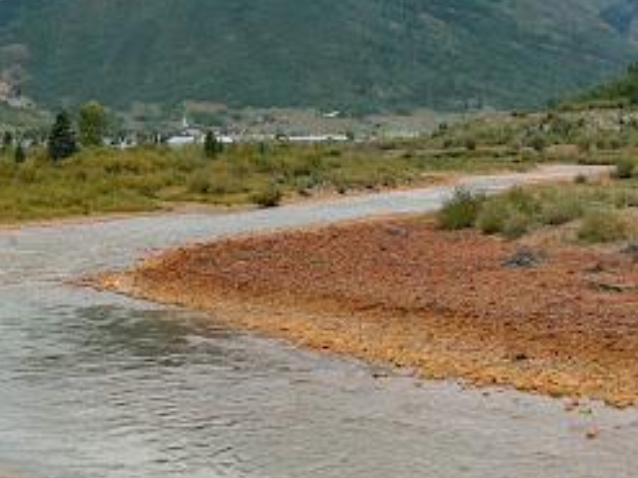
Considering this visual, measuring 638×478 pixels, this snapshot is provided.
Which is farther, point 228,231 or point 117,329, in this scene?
point 228,231

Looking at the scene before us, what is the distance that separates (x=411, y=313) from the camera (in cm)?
1595

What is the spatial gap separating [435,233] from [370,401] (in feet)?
46.6

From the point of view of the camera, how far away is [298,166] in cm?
6168

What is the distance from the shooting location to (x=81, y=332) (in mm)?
16743

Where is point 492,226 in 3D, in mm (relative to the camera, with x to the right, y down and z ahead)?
(3802, -280, 24695)

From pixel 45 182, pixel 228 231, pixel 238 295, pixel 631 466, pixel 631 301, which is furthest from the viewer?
pixel 45 182

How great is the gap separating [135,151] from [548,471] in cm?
5054

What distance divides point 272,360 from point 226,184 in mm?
35776

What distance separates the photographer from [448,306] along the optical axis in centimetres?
1605

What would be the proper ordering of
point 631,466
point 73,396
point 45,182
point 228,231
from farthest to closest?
1. point 45,182
2. point 228,231
3. point 73,396
4. point 631,466

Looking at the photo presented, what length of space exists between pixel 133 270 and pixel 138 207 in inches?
767

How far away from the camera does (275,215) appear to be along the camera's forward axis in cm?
3877

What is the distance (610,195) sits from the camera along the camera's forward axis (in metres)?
28.4

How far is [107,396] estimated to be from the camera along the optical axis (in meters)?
12.3

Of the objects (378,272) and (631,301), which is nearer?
(631,301)

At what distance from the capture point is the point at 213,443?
10206mm

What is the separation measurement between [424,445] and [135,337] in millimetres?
7214

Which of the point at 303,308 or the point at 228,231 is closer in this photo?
the point at 303,308

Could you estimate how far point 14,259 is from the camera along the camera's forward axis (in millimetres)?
27163

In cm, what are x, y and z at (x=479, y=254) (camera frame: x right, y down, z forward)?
(301, 29, 2111)

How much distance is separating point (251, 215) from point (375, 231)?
13.5 m

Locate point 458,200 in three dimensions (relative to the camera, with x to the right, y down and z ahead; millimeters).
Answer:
(3314, -914, 26732)
